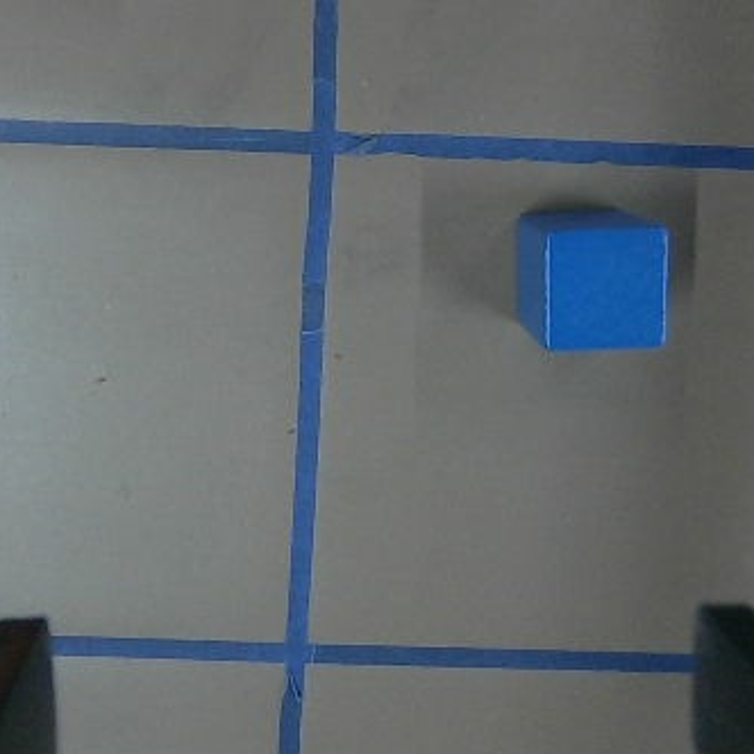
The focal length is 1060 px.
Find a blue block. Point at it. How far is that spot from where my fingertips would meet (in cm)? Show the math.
Where the fingertips would meet: at (366, 634), depth ≈ 16.0 cm
Blue block: at (593, 264), depth ≈ 41.3 cm
Forward = object depth - fingertip depth = 41.3 - 16.0 = 25.3 cm
Right of the fingertips ≈ 10.7 cm
Down from the fingertips ≈ -5.4 cm
Straight-line distance = √(forward² + right² + down²) = √(25.3² + 10.7² + (-5.4)²) = 28.0 cm
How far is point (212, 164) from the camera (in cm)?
45.3
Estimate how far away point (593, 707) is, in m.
0.498
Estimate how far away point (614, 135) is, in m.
0.454
